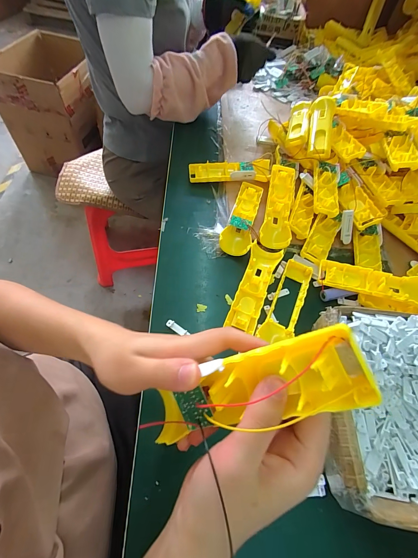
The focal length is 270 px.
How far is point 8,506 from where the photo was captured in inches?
8.58

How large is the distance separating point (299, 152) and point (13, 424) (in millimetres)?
608

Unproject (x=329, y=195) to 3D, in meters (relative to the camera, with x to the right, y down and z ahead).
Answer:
(0.217, -0.151, 0.487)

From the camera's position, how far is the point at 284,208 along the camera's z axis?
469mm

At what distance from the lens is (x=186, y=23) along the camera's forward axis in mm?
588

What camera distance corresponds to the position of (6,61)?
1.26 m

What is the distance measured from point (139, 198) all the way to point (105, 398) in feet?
1.84

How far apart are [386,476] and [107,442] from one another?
1.062 feet

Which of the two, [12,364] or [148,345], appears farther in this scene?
[12,364]

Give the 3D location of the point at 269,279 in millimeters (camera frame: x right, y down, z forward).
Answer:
(94, 0, 416)

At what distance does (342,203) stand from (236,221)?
217 millimetres

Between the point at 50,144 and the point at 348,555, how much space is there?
1.72 metres

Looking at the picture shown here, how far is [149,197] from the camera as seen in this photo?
0.79m

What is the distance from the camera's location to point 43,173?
60.02 inches

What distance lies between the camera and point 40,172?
152.7 cm

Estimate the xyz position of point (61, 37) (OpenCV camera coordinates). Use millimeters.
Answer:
(-727, -1186, 1331)

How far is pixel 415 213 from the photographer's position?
480mm

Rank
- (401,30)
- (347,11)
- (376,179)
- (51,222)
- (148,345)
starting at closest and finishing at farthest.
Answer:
1. (148,345)
2. (376,179)
3. (401,30)
4. (347,11)
5. (51,222)

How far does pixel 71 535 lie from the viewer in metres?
0.28

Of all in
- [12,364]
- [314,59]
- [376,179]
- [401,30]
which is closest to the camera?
[12,364]

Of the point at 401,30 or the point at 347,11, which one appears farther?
the point at 347,11

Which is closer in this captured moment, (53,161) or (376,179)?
(376,179)

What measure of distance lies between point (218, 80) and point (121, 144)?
297 millimetres
